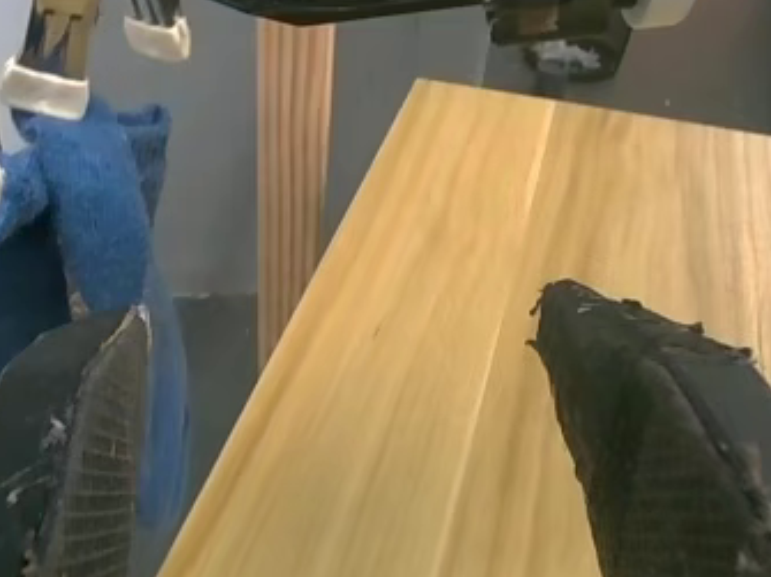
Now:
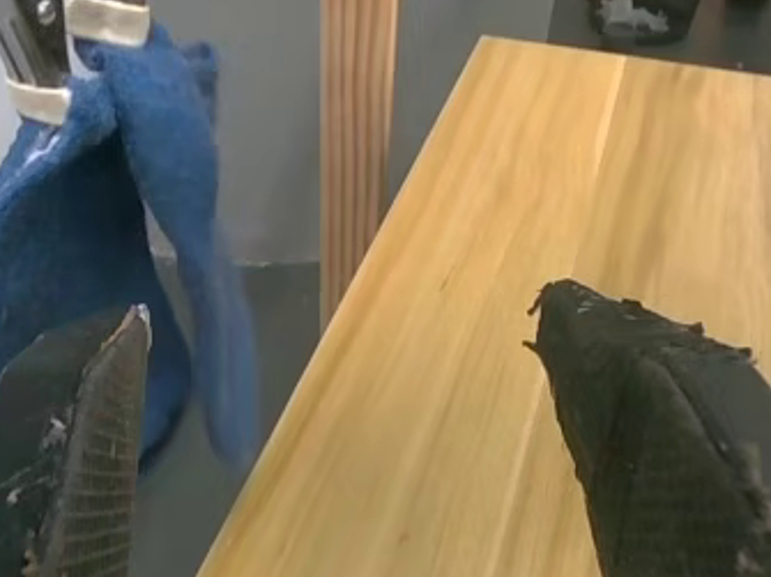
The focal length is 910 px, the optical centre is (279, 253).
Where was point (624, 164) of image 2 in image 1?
[554, 209]
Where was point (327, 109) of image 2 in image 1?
[264, 149]
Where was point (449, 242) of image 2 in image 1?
[383, 286]
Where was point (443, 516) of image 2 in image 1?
[374, 567]
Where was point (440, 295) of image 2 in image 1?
[374, 340]
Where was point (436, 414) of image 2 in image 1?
[368, 463]
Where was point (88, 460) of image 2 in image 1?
on the gripper
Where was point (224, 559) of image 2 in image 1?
out of view
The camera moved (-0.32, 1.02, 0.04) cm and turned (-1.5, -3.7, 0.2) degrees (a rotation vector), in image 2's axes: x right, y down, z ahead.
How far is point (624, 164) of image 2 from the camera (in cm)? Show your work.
Match in image 1: (554, 209)
Lens distortion: small
With the camera's turn undone = (554, 209) rotated by (1.5, 3.7, -0.2) degrees = (620, 183)
Disparity in y = 183 - 164 = 19 px
Pixels from centre = 183 - 253 = -70 px
Depth = (focal length * move down - pixels from centre * move ahead) / disparity = (910 * 1.02 - (-70) * 0.04) / 19 = (928.2 - (-2.8)) / 19 = 931 / 19 = 49.0 cm
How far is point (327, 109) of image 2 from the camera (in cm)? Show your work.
Match in image 1: (264, 149)
Lens distortion: small
With the camera's turn undone = (264, 149) rotated by (1.5, 3.7, -0.2) degrees = (322, 125)
Disparity in y = 125 - 109 = 16 px
Pixels from centre = 125 - 253 = -128 px
Depth = (focal length * move down - pixels from centre * move ahead) / disparity = (910 * 1.02 - (-128) * 0.04) / 16 = (928.2 - (-5.12)) / 16 = 933.32 / 16 = 58.3 cm
